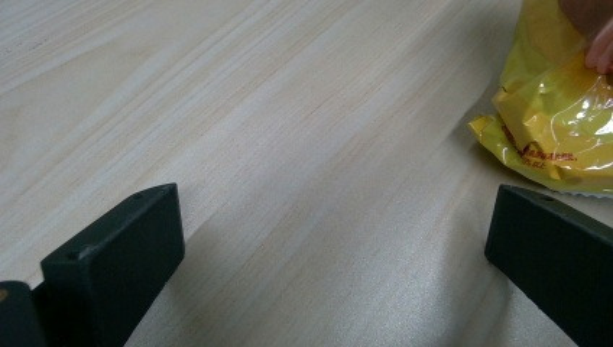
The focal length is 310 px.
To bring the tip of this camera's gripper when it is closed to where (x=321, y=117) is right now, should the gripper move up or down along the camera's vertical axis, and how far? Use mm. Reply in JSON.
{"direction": "up", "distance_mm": 29}

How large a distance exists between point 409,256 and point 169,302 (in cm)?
7.2

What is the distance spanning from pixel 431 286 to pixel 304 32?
0.115 m

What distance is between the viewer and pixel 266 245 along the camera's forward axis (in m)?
0.098

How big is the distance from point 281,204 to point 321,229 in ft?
0.051

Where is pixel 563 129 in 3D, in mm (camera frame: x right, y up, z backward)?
(71, 12, -86)

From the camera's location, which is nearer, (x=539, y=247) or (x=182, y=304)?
(x=539, y=247)

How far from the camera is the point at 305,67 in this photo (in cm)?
13.1

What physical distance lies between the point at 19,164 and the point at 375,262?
12.8 centimetres

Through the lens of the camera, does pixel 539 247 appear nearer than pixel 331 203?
Yes

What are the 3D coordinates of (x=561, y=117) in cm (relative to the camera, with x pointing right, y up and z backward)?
(7.0, 1.5, -8.5)

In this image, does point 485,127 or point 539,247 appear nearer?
point 539,247

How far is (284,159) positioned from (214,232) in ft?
0.111

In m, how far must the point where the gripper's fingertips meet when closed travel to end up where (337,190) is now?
0.008

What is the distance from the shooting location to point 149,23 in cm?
14.4

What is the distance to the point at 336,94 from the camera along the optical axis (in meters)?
0.124

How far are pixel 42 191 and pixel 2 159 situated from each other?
0.075 feet

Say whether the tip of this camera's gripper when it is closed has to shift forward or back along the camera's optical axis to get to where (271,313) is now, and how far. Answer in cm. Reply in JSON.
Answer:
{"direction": "back", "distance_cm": 2.4}

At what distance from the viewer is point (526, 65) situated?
0.102m

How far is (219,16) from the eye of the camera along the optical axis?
146 mm

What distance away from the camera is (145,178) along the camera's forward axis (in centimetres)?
10.8

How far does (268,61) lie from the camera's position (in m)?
0.133

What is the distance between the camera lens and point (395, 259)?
0.095m

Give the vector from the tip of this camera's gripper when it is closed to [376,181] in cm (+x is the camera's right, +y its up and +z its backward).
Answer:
(1.4, 0.5, 0.6)

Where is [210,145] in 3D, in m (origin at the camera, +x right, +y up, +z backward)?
(-0.035, 0.010, -0.114)
